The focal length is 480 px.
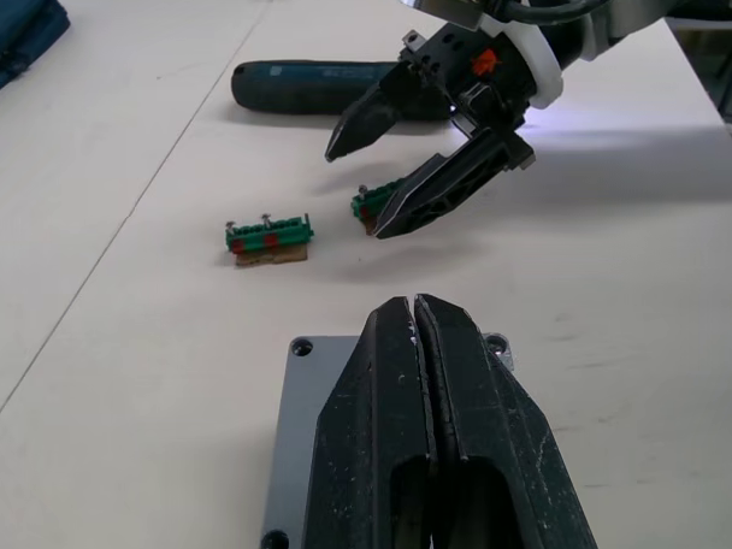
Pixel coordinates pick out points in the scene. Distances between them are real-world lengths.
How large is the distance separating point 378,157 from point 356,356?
0.267m

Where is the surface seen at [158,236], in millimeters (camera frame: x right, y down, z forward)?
(-128, -23, 293)

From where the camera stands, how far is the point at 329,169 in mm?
321

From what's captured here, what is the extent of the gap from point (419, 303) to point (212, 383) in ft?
0.543

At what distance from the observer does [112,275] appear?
0.900ft

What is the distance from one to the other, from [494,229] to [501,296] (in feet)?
0.160

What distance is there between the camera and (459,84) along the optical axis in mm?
240

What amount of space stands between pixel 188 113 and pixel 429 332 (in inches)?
14.59

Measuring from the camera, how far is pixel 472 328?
77mm

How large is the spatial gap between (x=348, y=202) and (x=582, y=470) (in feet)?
0.625

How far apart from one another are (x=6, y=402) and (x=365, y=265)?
0.188m

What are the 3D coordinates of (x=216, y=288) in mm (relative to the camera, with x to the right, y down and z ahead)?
(-82, 8, 262)

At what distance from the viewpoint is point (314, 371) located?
162mm

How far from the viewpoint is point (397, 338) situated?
0.247 ft

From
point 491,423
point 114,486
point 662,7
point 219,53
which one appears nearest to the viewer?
point 491,423

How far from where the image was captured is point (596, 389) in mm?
208

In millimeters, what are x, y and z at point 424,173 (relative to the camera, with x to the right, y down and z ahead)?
(29, -50, 238)

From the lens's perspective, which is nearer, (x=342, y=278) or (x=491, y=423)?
(x=491, y=423)

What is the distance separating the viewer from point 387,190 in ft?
0.910

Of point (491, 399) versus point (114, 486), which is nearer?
point (491, 399)

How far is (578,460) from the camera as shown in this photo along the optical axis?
0.620 ft

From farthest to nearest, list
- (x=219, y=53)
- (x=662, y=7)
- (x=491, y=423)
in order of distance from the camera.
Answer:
(x=219, y=53) → (x=662, y=7) → (x=491, y=423)

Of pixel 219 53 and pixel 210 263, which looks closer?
pixel 210 263
